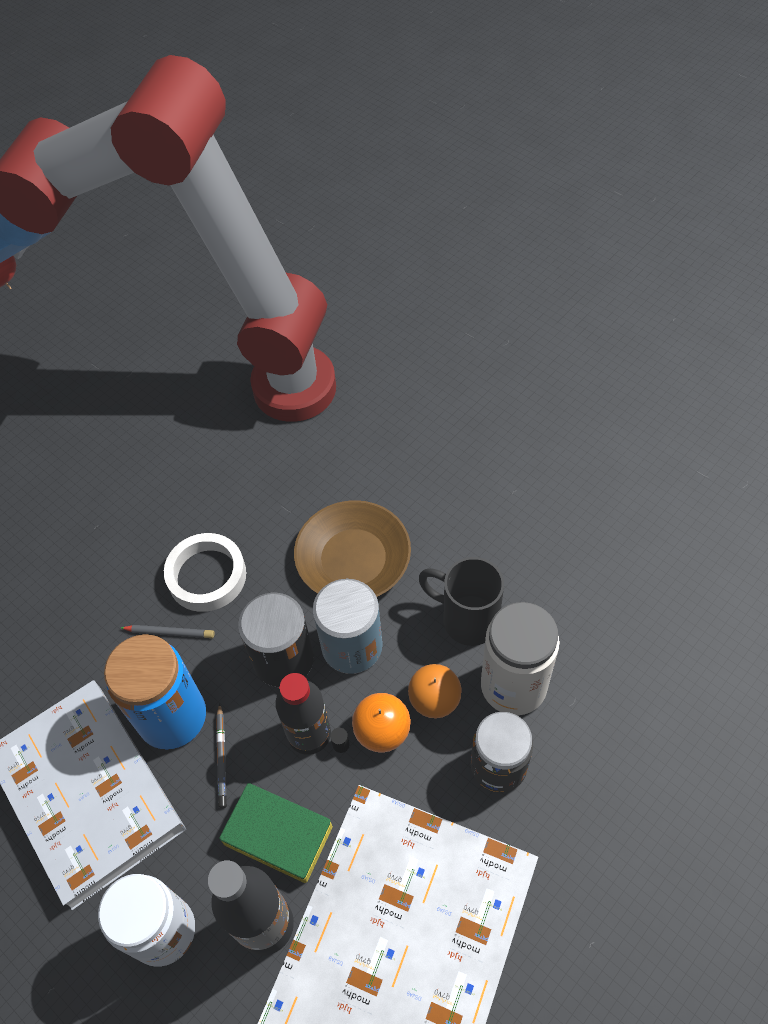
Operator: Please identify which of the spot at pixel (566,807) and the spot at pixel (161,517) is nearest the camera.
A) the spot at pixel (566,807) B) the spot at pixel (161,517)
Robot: A
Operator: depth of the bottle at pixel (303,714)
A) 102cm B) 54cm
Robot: A
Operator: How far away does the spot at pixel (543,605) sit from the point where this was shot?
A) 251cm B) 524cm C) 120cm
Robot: C
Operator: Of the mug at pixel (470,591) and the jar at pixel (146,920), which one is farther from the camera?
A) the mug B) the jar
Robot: A
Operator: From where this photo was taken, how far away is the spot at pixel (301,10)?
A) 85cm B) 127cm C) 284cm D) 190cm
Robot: D
